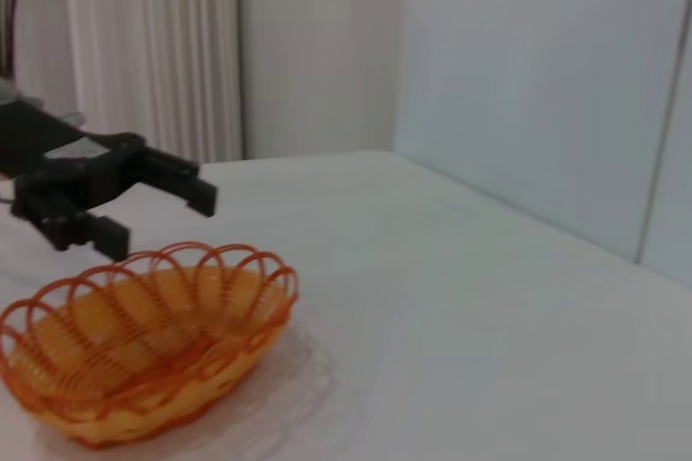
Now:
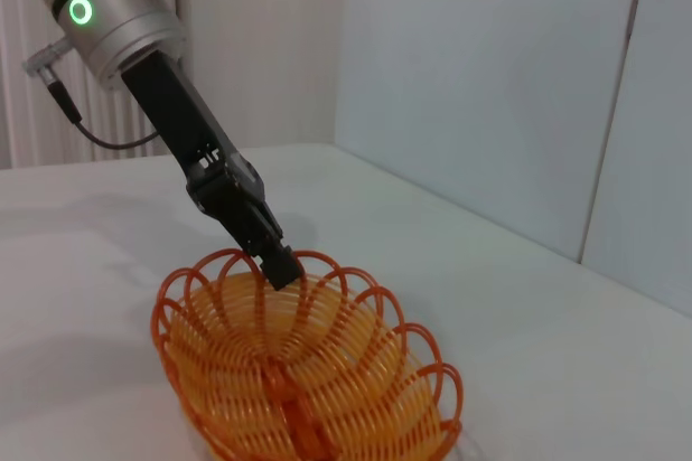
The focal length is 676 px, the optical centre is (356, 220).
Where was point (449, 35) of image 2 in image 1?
[504, 57]
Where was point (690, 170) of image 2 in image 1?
out of view
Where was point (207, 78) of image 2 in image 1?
[264, 97]
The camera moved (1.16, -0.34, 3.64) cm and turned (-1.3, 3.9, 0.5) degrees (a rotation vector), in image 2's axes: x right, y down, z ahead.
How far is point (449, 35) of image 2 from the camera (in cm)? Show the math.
Same point in image 1: (504, 57)
Lens distortion: small
Corrected for the turn = (504, 57) rotated by (1.3, -3.9, -0.5) degrees = (456, 42)
Parallax in x = 456 - 449 = 7 px, too small to triangulate
Depth ~ 64.0 cm
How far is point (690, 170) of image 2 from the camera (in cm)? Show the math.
Same point in image 1: out of view, so can't triangulate
Depth ~ 45.2 cm
